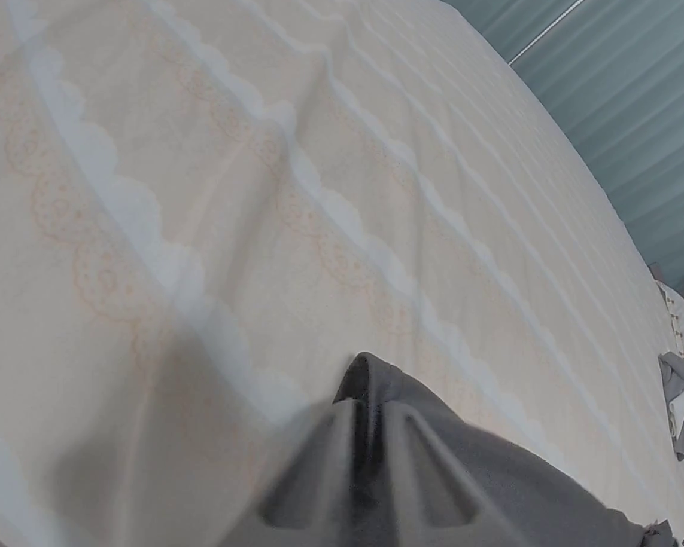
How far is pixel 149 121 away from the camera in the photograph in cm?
10.3

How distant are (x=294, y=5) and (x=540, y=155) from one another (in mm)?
449

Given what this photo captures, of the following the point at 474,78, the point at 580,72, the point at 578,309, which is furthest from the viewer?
the point at 580,72

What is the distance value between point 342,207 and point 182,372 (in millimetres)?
96

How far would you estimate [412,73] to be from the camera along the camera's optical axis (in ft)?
0.873

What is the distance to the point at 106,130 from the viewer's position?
0.302 feet

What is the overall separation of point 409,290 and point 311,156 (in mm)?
80

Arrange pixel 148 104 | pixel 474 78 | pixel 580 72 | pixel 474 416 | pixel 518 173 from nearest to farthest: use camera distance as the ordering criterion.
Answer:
pixel 148 104 < pixel 474 416 < pixel 518 173 < pixel 474 78 < pixel 580 72

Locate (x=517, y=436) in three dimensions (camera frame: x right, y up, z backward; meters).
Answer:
(0.095, -0.091, -0.145)

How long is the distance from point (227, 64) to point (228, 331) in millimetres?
135

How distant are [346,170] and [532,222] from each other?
0.222 meters

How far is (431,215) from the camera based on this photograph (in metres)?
0.178

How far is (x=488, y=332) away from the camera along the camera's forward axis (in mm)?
165

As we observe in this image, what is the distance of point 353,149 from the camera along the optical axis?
0.163 meters

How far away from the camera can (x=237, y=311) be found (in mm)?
100

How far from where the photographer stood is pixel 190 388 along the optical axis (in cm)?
8.2

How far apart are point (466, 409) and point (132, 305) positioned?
0.140 m

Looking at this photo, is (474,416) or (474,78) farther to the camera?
(474,78)

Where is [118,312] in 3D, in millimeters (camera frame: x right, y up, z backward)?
(-63, -12, -78)

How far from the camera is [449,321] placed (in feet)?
0.494

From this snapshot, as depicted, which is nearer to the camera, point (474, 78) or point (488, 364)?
point (488, 364)

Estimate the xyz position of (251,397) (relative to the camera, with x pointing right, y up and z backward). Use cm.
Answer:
(-2.8, -3.8, -9.2)

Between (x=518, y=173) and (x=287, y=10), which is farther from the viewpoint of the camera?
(x=518, y=173)
